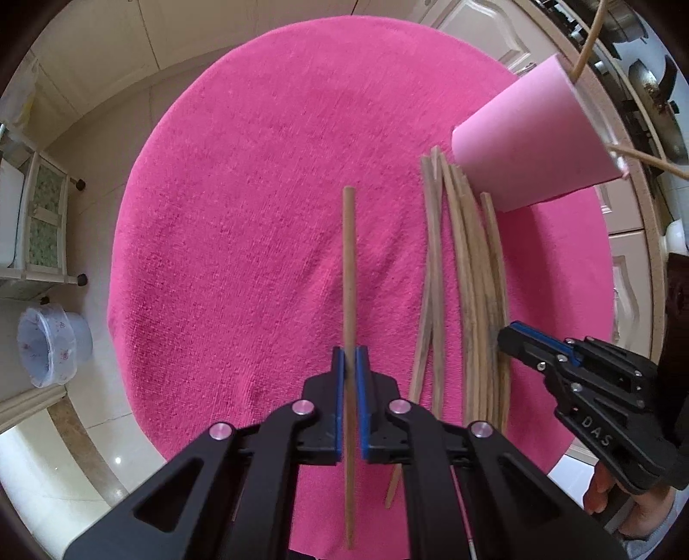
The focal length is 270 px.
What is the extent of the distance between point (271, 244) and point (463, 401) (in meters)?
0.15

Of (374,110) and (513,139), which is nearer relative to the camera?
(513,139)

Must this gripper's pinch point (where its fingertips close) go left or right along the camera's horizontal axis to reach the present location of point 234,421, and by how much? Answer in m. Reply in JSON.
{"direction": "left", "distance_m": 0.055}

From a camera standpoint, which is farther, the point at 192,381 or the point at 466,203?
the point at 466,203

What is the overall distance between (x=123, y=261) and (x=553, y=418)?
1.210ft

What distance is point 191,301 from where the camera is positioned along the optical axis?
4.29 inches

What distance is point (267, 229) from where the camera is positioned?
120 millimetres

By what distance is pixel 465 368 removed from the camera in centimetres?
14.7

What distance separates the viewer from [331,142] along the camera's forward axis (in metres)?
0.13

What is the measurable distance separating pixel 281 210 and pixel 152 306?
0.08 meters

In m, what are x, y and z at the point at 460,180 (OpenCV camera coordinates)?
(0.074, -0.070, 0.150)

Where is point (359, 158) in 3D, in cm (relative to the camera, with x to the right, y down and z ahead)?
(0.8, -7.2, 13.5)

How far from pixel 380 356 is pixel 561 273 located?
0.20 metres

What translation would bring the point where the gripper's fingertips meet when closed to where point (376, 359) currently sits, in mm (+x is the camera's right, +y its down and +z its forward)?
(16, 1, 3)

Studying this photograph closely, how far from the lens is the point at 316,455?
0.202ft

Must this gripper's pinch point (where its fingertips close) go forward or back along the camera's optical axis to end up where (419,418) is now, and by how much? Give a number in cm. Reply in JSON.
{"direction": "back", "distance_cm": 6.2}

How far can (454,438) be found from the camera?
2.57 inches

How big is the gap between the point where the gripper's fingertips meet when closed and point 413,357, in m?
0.04

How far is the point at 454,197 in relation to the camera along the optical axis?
146 millimetres

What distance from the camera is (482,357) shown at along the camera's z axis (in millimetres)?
147

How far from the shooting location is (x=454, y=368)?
5.81 inches

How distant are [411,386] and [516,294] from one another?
107 millimetres

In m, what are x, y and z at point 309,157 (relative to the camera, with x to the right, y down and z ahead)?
(-0.019, -0.069, 0.127)

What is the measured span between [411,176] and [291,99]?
0.281ft
